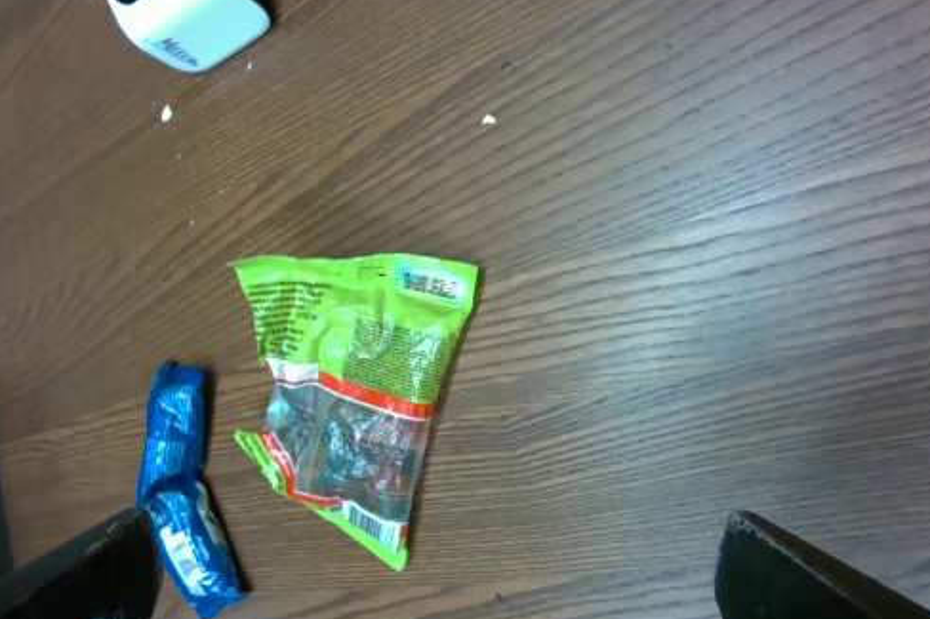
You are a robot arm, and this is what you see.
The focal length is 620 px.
**Question:** Would lining up on the blue packet mean heading right? (yes/no)
**Answer:** No

**Question:** how far do the fingers have to go forward to get to the blue packet
**Answer:** Looking down the gripper's axis, the fingertips are behind the blue packet by 279 mm.

